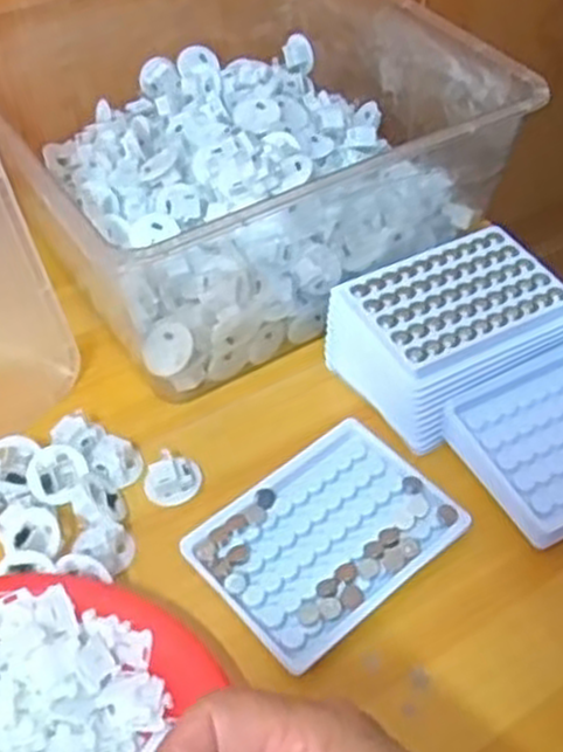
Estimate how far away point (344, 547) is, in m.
0.485
